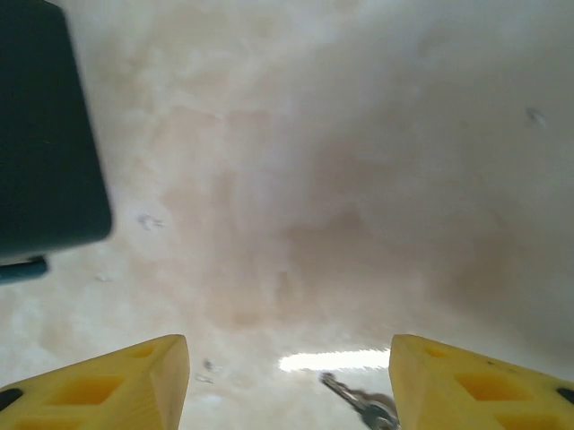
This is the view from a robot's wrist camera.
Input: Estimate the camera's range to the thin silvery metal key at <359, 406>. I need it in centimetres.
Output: The depth is 12.6cm.
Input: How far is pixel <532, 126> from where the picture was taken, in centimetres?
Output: Estimated at 9.1cm.
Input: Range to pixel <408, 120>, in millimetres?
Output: The depth is 106mm.
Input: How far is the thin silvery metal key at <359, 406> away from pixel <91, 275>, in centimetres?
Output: Roughly 15.5cm in a straight line.
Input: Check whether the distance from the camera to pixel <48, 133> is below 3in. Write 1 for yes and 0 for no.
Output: 0
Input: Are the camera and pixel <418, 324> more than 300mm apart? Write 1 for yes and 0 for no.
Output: 0
